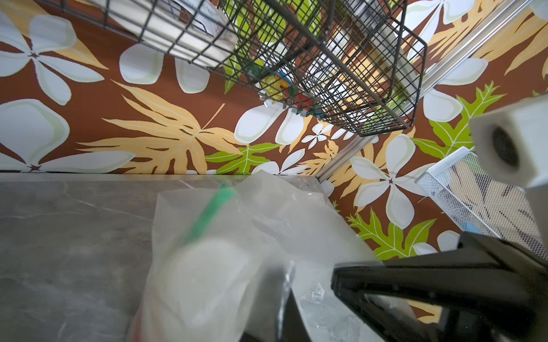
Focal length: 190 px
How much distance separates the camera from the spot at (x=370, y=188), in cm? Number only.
65.0

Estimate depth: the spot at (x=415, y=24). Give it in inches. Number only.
14.3

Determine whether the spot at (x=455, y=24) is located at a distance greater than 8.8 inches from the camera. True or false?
True.

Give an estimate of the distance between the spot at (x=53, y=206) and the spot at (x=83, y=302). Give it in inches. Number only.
4.9

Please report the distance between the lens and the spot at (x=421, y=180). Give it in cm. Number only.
44.1

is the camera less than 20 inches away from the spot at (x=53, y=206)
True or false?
True.

